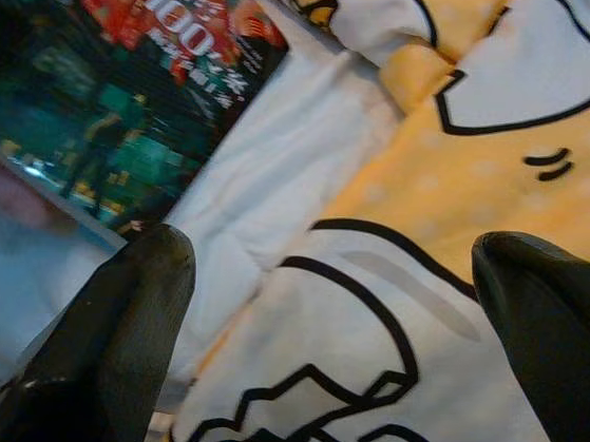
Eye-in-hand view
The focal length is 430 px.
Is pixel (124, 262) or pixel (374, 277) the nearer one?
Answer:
Pixel (124, 262) sits closer.
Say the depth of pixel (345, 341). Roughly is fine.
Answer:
Roughly 196 mm.
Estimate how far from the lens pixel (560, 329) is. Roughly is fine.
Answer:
Depth: 71 mm.
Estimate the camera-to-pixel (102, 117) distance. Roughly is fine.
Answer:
Close to 226 mm.
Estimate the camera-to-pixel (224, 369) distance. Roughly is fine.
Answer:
Depth: 205 mm.
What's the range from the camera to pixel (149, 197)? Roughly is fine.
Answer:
Looks like 234 mm.
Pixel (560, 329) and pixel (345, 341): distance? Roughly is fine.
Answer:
Looks like 132 mm.
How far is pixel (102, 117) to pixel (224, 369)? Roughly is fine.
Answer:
Approximately 144 mm.
